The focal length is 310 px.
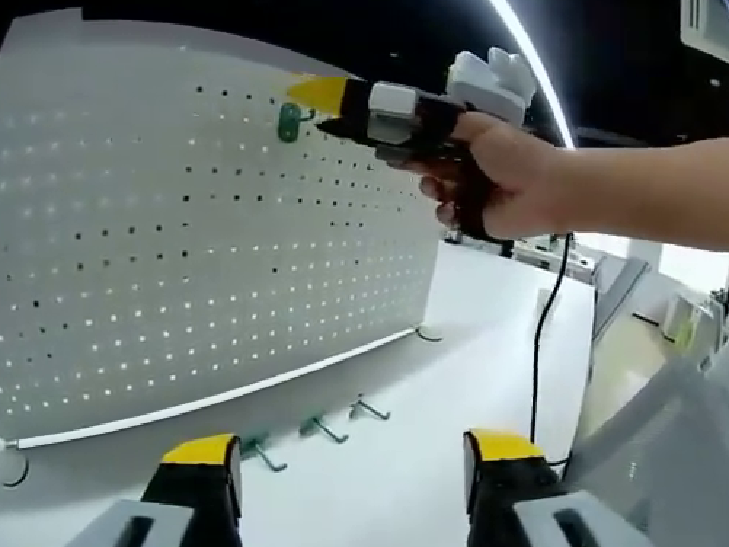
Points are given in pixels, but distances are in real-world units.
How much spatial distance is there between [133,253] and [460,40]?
3402mm

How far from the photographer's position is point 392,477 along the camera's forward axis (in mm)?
248

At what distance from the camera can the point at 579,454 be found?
0.263 m

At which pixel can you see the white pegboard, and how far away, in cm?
(170, 229), 23.5 cm

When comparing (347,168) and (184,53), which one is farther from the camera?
(347,168)

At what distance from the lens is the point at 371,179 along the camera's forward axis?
0.404 meters

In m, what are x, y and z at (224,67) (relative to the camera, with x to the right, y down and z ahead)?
(-0.127, -0.197, 0.220)

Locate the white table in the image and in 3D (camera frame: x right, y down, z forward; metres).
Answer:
[360,520], at (-0.001, 0.204, 0.196)

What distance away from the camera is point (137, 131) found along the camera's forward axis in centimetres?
18.5

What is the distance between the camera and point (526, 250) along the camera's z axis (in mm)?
3341

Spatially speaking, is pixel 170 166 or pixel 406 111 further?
pixel 170 166

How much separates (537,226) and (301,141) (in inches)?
9.77

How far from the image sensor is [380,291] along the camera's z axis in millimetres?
486

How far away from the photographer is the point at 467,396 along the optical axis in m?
0.399

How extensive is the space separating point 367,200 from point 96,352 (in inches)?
14.57

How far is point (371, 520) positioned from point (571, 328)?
0.808 m

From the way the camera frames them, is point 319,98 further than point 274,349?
No

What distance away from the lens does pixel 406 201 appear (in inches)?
18.64

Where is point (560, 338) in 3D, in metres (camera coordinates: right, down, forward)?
(0.502, 0.155, 0.655)
